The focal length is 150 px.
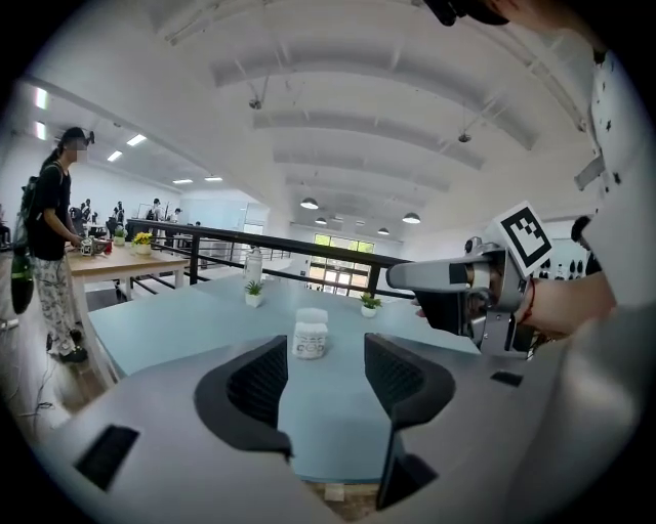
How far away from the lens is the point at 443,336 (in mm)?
505

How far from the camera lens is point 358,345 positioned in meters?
0.400

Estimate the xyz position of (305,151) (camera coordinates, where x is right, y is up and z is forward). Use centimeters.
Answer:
(-67.2, 318.6, 388.9)

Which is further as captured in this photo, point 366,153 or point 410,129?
point 366,153

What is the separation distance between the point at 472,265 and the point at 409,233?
7.741 m

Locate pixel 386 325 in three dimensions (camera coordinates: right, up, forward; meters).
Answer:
(0.222, -0.247, 0.555)

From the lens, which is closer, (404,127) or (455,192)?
(404,127)

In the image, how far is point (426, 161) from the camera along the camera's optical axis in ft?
10.881

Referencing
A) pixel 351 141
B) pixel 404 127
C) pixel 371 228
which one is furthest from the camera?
pixel 371 228

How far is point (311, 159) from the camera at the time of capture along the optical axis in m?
4.183

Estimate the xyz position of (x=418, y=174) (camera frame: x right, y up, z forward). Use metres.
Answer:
(2.679, 2.645, 3.917)

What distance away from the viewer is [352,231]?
6.974 metres

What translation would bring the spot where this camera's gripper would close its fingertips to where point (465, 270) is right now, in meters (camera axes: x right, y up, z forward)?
(0.130, 0.045, 0.017)

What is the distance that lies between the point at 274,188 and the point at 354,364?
5.683 meters

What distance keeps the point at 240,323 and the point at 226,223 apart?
18.626ft

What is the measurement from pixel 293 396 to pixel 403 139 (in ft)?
14.140

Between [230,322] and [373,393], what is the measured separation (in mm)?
398

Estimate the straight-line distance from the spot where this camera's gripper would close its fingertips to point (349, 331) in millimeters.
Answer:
409

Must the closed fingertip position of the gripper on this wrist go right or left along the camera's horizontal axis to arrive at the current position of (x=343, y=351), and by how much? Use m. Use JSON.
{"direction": "right", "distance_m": 0.029}

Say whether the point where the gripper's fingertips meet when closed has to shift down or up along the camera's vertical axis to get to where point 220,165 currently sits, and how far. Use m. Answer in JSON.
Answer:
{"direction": "up", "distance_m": 2.032}

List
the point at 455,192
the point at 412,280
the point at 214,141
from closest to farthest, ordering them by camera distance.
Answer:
the point at 412,280 → the point at 214,141 → the point at 455,192

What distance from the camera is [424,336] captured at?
497 millimetres

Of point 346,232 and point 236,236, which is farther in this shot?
point 346,232

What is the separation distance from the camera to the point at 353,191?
17.510ft

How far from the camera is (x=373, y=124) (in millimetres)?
2637

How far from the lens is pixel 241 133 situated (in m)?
2.636

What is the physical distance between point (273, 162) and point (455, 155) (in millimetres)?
5186
